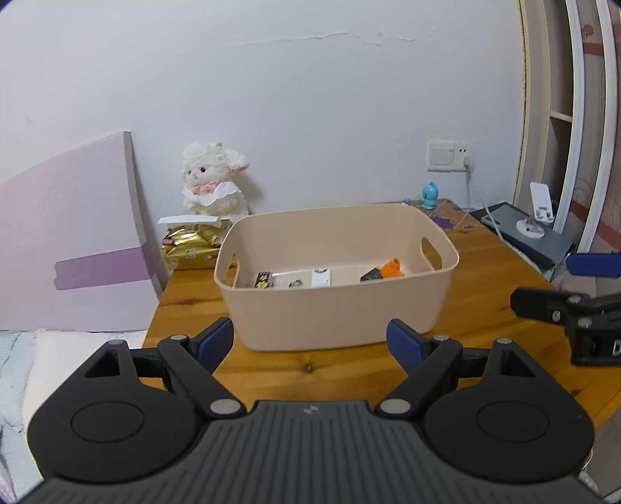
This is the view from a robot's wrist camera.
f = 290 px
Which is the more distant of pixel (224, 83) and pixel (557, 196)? pixel (557, 196)
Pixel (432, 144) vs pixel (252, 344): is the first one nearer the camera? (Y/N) N
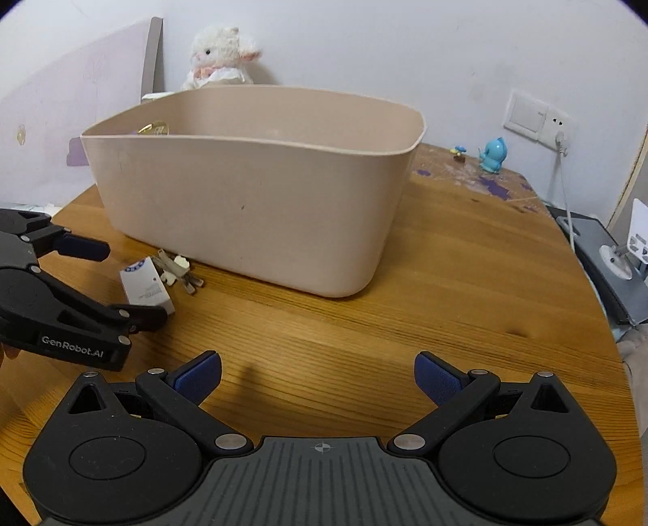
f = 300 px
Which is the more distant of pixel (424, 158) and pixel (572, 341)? pixel (424, 158)
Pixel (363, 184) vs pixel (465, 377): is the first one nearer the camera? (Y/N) N
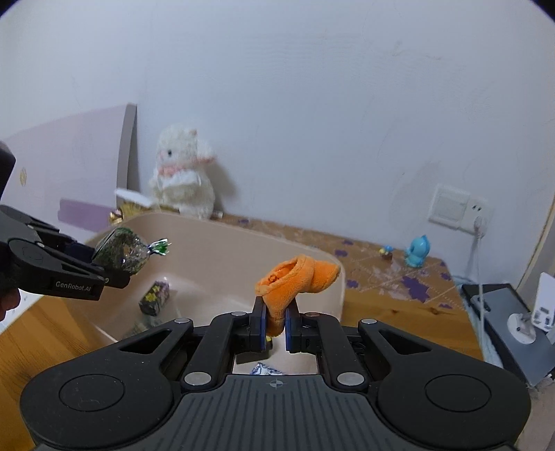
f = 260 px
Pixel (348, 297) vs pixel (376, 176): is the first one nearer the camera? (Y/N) Y
